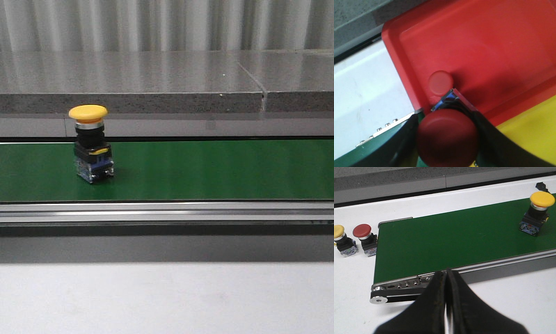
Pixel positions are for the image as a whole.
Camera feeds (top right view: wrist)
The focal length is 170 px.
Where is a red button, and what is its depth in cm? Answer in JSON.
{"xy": [448, 137], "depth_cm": 8.6}
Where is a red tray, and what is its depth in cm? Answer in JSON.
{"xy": [500, 45], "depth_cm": 32.2}
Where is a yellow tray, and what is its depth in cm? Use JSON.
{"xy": [533, 132], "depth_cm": 29.4}
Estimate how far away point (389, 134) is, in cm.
25.1
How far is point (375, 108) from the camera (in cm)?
33.5
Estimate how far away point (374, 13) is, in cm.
26.5
